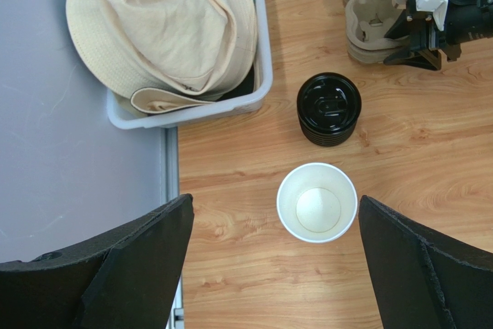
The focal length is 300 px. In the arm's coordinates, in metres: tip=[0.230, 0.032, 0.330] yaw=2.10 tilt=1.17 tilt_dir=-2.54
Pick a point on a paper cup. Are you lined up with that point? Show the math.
Paper cup: pixel (316, 195)
Where the gripper would land if lowered vertically: (307, 233)
Error right in the picture ≈ 0.009 m
Error up in the picture ≈ 0.055 m
Picture right, in the arm's axes = (cos(yaw), sin(yaw)) = (cos(2.10), sin(2.10)) = (-0.505, 0.863)
Picture up, in the arm's axes = (-sin(yaw), cos(yaw)) = (-0.863, -0.505)
Move = error right × picture right + error up × picture up = 0.009 × (-0.505, 0.863) + 0.055 × (-0.863, -0.505) = (-0.052, -0.020) m
Target = tip + move = (0.230, 0.032) + (-0.052, -0.020) = (0.178, 0.012) m
Length of the move = √((-0.052)² + (-0.020)²) = 0.056 m
Lined up (within 0.02 m)? 0.056 ≥ 0.02, so no
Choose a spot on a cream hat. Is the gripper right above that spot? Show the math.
Cream hat: pixel (164, 45)
Where the gripper would land if lowered vertically: (307, 233)
Error right in the picture ≈ -0.162 m
Error up in the picture ≈ 0.219 m
Picture right, in the arm's axes = (cos(yaw), sin(yaw)) = (cos(2.10), sin(2.10)) = (-0.505, 0.863)
Picture up, in the arm's axes = (-sin(yaw), cos(yaw)) = (-0.863, -0.505)
Move = error right × picture right + error up × picture up = -0.162 × (-0.505, 0.863) + 0.219 × (-0.863, -0.505) = (-0.107, -0.250) m
Target = tip + move = (0.230, 0.032) + (-0.107, -0.250) = (0.123, -0.218) m
Length of the move = √((-0.107)² + (-0.250)²) = 0.272 m
Lined up (within 0.02 m)? 0.272 ≥ 0.02, so no
